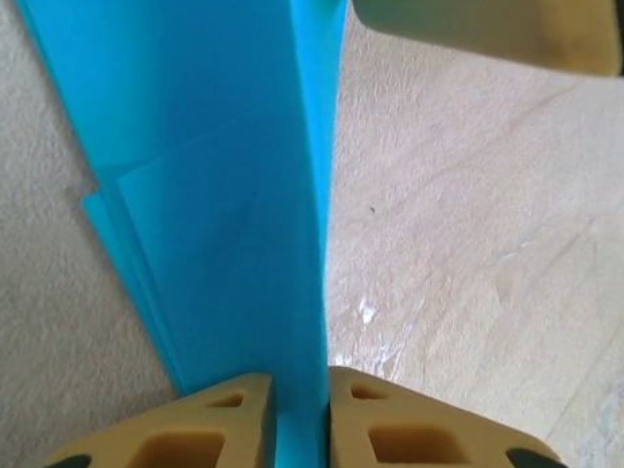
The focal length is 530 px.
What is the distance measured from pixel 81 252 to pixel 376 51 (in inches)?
2.63

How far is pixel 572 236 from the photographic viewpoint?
6.27 inches

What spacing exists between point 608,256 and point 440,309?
0.083 meters

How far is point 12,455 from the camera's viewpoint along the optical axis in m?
0.073

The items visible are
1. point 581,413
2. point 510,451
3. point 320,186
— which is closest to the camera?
point 510,451

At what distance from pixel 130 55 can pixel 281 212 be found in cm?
3.2

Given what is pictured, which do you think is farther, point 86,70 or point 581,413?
point 581,413

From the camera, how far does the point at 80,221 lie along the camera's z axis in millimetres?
74

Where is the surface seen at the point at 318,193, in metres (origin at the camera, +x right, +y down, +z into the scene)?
(0.001, -0.007, 0.088)

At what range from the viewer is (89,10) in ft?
0.211

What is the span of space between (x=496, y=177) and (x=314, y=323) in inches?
2.70

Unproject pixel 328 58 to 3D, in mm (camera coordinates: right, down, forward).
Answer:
(3, -30, 88)

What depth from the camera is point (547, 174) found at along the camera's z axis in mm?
147

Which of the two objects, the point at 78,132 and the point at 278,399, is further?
the point at 278,399

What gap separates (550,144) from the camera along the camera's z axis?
14.6 cm

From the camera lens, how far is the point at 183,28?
2.74 inches

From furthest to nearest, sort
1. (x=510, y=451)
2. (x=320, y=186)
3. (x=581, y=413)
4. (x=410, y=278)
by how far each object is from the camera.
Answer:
(x=581, y=413), (x=410, y=278), (x=320, y=186), (x=510, y=451)

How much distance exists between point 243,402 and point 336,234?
0.124ft

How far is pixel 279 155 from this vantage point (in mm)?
81

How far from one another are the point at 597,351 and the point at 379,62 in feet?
0.432

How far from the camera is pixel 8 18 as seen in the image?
0.210 ft

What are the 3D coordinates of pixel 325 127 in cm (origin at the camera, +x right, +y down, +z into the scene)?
(0.2, -1.9, 9.1)

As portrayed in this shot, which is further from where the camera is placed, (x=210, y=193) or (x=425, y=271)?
(x=425, y=271)
